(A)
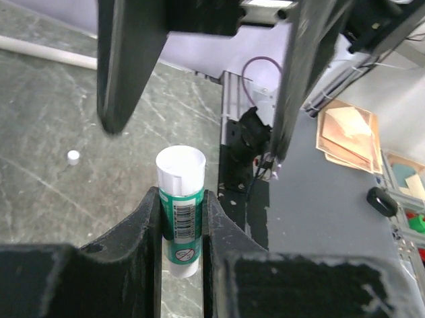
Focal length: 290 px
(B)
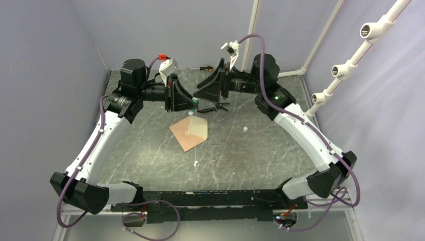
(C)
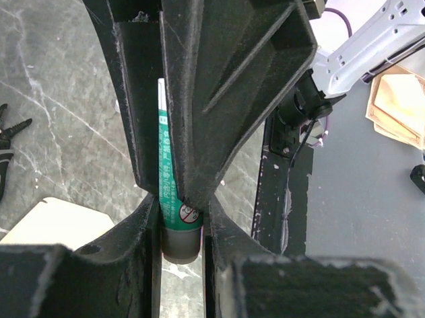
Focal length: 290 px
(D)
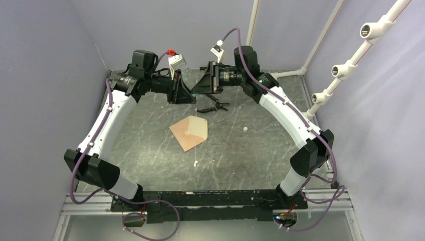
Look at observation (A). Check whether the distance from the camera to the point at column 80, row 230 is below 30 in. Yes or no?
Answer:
Yes
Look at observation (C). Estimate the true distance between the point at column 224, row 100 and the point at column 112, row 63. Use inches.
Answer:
Estimated: 1.8 in.
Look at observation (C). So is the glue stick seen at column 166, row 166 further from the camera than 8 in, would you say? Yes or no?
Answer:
No
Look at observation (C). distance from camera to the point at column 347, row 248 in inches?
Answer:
Close to 24.2 in.
